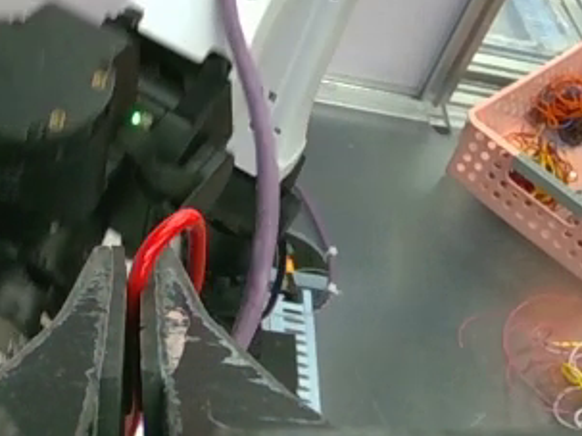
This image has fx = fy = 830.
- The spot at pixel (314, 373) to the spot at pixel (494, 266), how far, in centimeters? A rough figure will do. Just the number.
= 24
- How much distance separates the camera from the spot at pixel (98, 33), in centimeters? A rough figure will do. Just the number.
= 26
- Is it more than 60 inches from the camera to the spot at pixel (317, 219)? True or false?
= false
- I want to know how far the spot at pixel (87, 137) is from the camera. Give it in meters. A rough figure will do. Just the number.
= 0.24
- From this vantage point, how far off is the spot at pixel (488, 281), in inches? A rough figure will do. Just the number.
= 33
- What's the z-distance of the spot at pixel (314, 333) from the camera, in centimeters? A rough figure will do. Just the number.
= 72
